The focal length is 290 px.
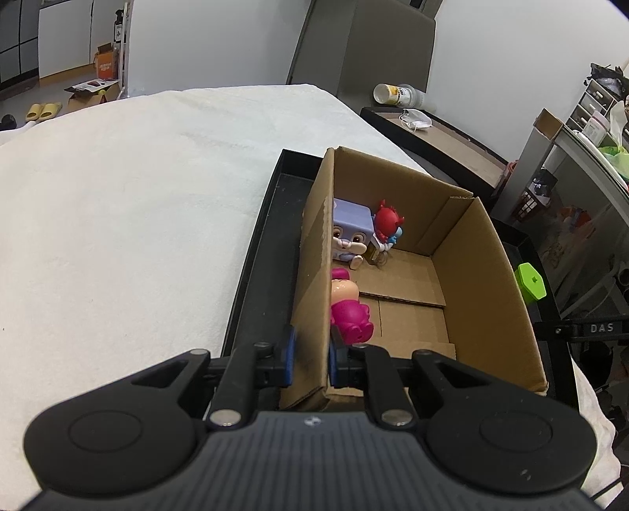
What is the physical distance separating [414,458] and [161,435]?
53 mm

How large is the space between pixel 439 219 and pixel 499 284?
103 mm

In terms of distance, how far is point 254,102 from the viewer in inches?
19.80

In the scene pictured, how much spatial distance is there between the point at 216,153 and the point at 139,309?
24.8 centimetres

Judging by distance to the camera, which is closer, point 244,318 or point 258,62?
point 244,318

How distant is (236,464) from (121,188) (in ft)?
1.12

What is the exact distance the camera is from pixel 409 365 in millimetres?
92

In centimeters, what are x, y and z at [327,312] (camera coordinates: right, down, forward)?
(0.7, 2.3, 13.1)

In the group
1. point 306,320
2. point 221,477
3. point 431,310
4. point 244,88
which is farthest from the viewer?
point 244,88

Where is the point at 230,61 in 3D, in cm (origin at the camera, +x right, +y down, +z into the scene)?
(-43.1, -107.9, 125.8)

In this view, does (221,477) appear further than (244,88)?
No

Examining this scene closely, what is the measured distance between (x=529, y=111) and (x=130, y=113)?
1043 mm

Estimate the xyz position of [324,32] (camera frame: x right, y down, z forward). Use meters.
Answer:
(0.066, -1.186, 1.171)

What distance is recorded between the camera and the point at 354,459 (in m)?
0.04

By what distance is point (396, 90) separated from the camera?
0.75 meters

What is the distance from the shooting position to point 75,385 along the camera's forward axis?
152 mm

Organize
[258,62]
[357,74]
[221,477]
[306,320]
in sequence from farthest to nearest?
[258,62], [357,74], [306,320], [221,477]

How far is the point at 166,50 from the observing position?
1018mm

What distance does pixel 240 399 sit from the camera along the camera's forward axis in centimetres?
6.5

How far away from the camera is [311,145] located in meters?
0.45

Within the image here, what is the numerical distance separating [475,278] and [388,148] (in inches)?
13.99

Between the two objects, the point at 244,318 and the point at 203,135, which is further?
the point at 203,135

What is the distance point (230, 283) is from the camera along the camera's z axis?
0.25 m
